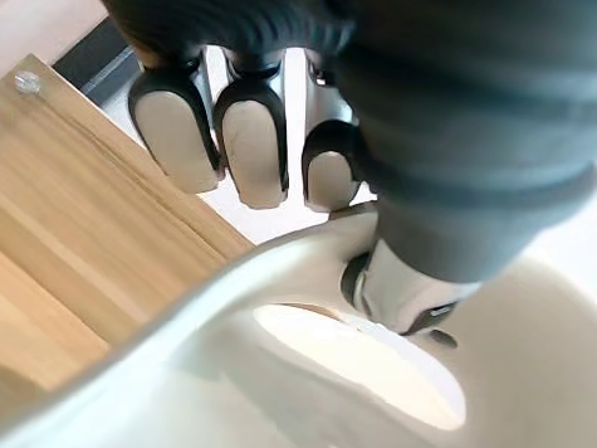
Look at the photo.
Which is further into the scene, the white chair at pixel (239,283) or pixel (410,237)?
I'd go with the white chair at pixel (239,283).
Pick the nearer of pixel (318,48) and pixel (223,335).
Pixel (318,48).
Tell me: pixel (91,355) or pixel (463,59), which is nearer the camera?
Pixel (463,59) is in front.
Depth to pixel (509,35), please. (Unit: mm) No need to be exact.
Depth: 41 mm.
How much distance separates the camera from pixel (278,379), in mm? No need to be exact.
About 147 mm.
